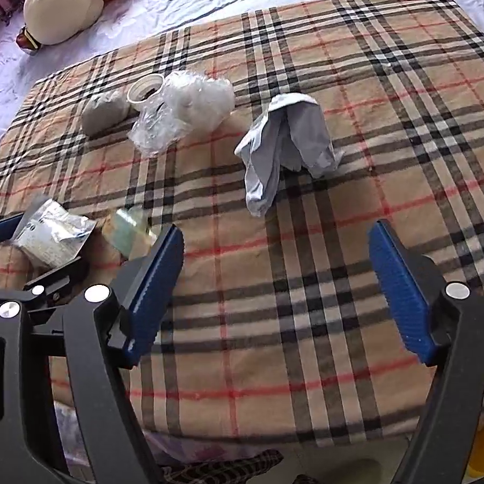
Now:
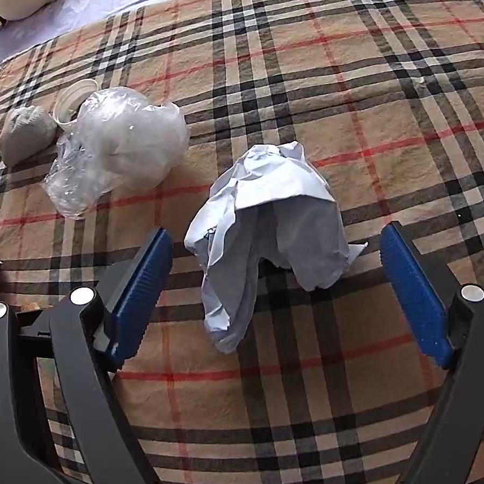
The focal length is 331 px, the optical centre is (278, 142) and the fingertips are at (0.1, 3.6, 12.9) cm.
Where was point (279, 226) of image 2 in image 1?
[291, 124]
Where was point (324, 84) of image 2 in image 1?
[323, 70]
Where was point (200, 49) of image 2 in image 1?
[237, 54]
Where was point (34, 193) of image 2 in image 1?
[111, 151]
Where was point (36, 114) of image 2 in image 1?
[115, 95]
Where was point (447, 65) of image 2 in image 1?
[409, 55]
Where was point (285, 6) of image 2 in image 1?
[296, 24]
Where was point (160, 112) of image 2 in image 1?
[217, 83]
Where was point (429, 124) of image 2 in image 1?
[392, 90]
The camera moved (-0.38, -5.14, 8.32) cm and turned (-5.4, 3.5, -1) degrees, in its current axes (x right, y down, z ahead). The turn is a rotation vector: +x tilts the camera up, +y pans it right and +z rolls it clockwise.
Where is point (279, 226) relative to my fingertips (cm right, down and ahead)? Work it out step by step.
Same point in image 1: (291, 124)
Lens distortion: small
Without the rotation = (291, 124) rotated by (5.4, -3.5, 1) degrees = (271, 93)
Parallax in y = 93 − 226 = -133 px
Pixels from centre = 93 − 142 = -49 px
Depth = (focal length × move down − pixels from centre × move ahead) / parallax = (331 × (-5.14) − (-49) × 8.32) / (-133) = (-1701.34 − (-407.68)) / (-133) = -1293.66 / (-133) = 9.7 cm
Right of the camera = (x − centre x) × depth / focal length = (279 − 278) × 9.7 / 331 = 0.0 cm
Down from the camera = (y − centre y) × depth / focal length = (226 − 142) × 9.7 / 331 = 2.5 cm
Offset = (right, down, depth) − fingertips = (0.0, 2.5, 9.7) − (0.1, 3.6, 12.9) = (-0.1, -1.1, -3.2) cm
Is that point where the fingertips would close? no
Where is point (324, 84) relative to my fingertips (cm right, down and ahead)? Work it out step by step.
Same point in image 1: (323, 70)
Lens distortion: small
Without the rotation = (323, 70) rotated by (5.4, -3.5, 1) degrees = (305, 38)
Parallax in y = 38 − 84 = -46 px
Pixels from centre = 38 − 142 = -104 px
Depth = (focal length × move down − pixels from centre × move ahead) / parallax = (331 × (-5.14) − (-104) × 8.32) / (-46) = (-1701.34 − (-865.28)) / (-46) = -836.06 / (-46) = 18.2 cm
Right of the camera = (x − centre x) × depth / focal length = (324 − 278) × 18.2 / 331 = 2.5 cm
Down from the camera = (y − centre y) × depth / focal length = (84 − 142) × 18.2 / 331 = -3.2 cm
Offset = (right, down, depth) − fingertips = (2.5, -3.2, 18.2) − (0.1, 3.6, 12.9) = (2.4, -6.8, 5.3) cm
Is that point where the fingertips would close? no
